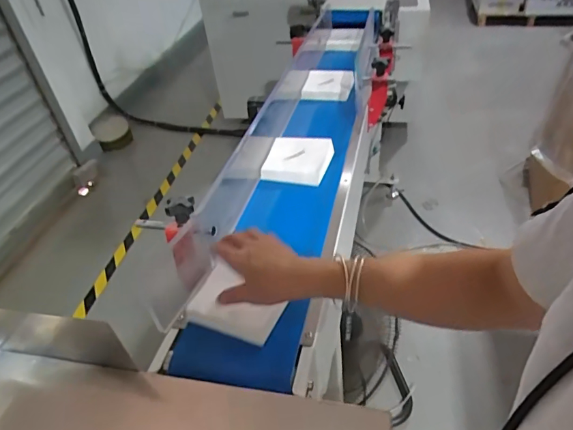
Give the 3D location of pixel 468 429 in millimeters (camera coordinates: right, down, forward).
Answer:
(541, 637, 1247)

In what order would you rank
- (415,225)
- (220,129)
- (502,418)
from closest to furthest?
1. (502,418)
2. (415,225)
3. (220,129)

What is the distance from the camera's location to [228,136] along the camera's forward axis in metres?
2.435

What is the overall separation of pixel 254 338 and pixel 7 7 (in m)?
2.061

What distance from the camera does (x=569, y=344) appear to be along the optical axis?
0.219 metres

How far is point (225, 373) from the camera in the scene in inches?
21.43

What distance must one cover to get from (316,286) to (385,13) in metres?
1.142

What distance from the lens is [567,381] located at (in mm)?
216

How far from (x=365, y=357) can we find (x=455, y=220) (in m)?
0.961

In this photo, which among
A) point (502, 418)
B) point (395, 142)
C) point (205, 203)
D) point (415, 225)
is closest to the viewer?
point (205, 203)

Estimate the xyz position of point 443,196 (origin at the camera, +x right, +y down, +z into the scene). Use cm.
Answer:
(76.5, -9.2, 205.2)

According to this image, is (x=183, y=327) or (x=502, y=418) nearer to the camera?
(x=183, y=327)

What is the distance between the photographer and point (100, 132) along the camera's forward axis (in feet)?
8.345

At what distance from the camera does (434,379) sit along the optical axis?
4.188 feet

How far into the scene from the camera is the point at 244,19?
6.841 ft

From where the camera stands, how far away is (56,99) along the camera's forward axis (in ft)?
7.361

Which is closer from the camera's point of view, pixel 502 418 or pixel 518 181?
pixel 502 418

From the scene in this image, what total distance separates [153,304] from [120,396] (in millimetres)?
1204

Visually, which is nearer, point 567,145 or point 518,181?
point 567,145

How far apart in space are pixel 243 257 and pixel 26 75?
181.4cm

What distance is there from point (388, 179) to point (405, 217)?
20.6 centimetres

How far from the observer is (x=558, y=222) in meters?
0.288

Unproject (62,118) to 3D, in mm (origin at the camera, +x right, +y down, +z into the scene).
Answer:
(-1146, -495, 2255)
